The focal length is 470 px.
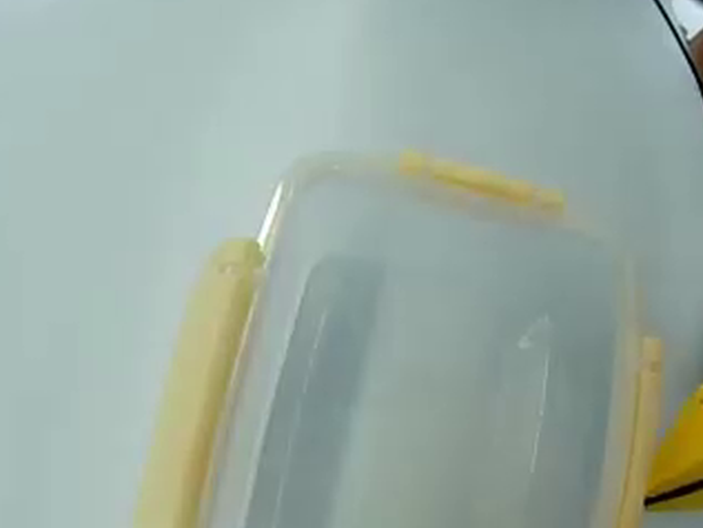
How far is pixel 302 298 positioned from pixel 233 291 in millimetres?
84

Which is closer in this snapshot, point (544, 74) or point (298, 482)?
point (298, 482)

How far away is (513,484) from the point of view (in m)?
0.186

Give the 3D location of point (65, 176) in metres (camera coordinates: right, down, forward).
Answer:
(-0.179, -0.063, 0.253)

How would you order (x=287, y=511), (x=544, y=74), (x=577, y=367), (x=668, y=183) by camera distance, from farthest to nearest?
(x=544, y=74), (x=668, y=183), (x=577, y=367), (x=287, y=511)

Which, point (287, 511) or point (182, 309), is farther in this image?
point (182, 309)

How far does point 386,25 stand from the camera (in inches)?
11.95

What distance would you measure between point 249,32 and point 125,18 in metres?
0.123

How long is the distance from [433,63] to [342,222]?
0.137 metres

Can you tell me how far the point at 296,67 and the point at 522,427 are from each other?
0.815 ft

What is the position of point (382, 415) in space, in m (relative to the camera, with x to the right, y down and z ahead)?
(0.014, 0.067, 0.198)

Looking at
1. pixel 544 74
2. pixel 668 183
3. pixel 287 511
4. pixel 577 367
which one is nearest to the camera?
pixel 287 511

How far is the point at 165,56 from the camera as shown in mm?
293

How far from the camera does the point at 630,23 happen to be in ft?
1.097

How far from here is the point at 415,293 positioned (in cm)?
22.2

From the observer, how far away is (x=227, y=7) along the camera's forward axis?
0.316 meters

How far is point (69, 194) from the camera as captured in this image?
24.7 cm

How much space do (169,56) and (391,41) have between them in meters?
0.153

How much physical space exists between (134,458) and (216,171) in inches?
6.09

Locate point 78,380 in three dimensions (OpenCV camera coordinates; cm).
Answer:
(-13.9, 5.2, 20.3)

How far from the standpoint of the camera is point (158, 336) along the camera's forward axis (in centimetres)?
21.2

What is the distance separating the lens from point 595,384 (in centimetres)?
20.5
